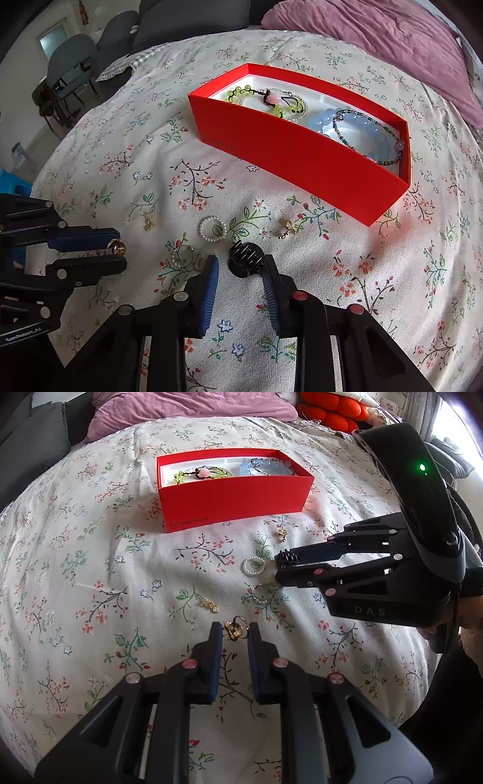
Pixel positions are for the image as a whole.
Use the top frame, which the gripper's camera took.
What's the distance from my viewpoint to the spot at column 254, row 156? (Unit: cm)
15.5
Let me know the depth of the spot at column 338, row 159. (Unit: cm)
10.5
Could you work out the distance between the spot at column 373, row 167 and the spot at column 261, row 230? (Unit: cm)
8.6
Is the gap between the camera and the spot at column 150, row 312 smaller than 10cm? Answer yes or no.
yes
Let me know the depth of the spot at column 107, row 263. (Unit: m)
0.094
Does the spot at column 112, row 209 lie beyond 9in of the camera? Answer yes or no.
no
